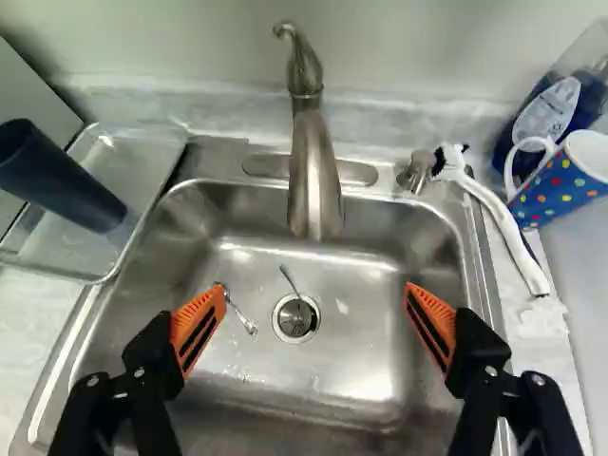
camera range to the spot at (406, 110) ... 39.0 cm.
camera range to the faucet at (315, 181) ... 18.1 cm.
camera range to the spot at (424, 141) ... 43.2 cm.
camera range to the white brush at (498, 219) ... 37.2 cm.
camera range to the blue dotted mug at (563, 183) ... 28.6 cm.
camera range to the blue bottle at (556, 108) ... 29.5 cm.
